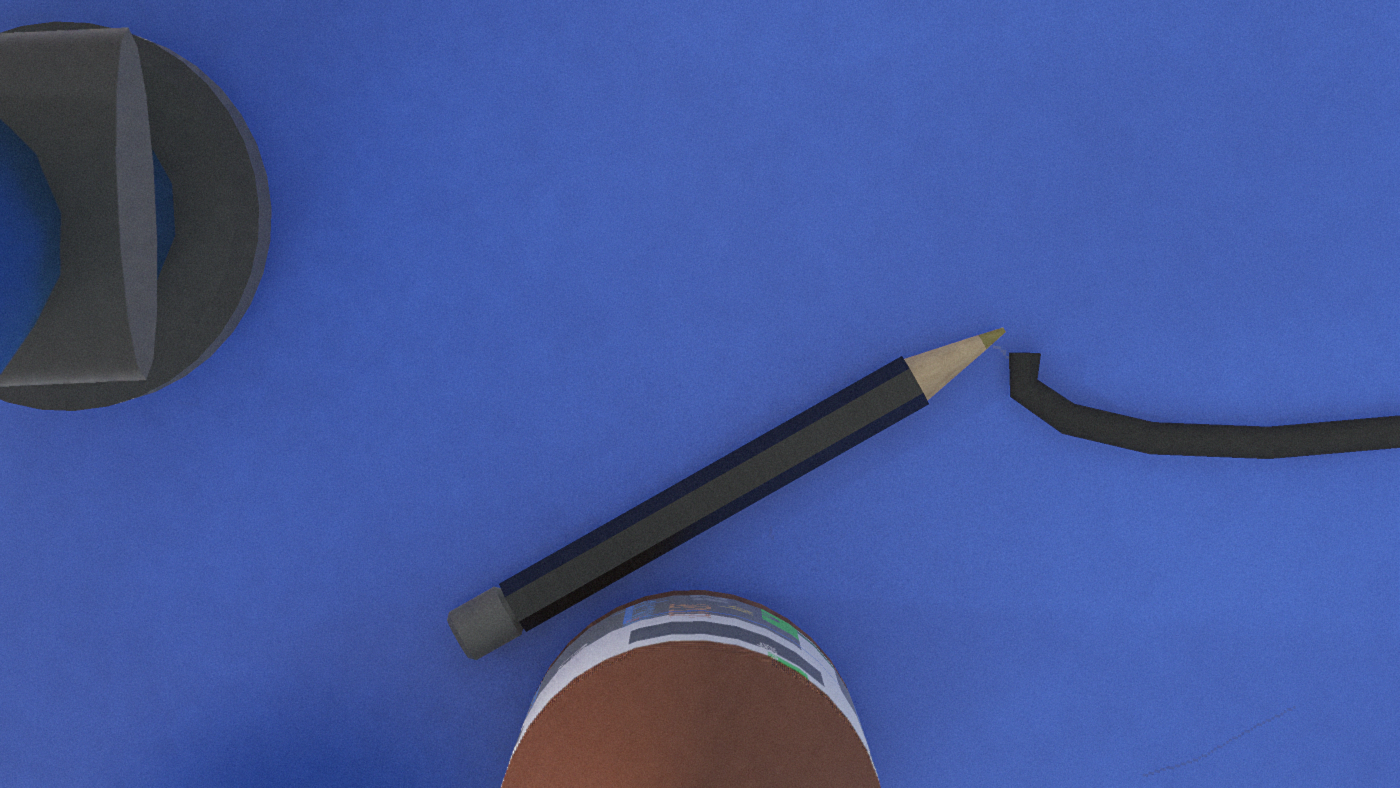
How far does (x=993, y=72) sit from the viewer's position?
0.965 meters

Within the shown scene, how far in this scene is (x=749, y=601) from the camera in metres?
0.964

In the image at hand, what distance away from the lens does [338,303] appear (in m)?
0.966

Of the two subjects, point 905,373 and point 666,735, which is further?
point 905,373

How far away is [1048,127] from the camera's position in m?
0.965

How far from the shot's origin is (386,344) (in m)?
0.966

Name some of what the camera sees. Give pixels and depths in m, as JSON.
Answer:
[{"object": "pencil", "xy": [709, 496], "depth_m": 0.958}]

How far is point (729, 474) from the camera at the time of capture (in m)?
0.957

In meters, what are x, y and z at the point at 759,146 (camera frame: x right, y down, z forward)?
(0.011, -0.046, 0.965)

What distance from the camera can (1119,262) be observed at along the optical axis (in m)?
0.966

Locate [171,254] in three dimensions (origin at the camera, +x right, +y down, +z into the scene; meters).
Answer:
(-0.094, -0.025, 0.931)

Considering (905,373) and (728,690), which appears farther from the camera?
(905,373)

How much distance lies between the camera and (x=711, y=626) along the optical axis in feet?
2.881

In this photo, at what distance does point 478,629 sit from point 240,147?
0.099 m

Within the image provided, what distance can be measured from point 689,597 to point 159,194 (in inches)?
4.82

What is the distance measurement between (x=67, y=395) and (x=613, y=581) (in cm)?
10.7

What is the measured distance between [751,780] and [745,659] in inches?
1.38

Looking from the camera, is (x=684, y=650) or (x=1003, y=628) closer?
(x=684, y=650)
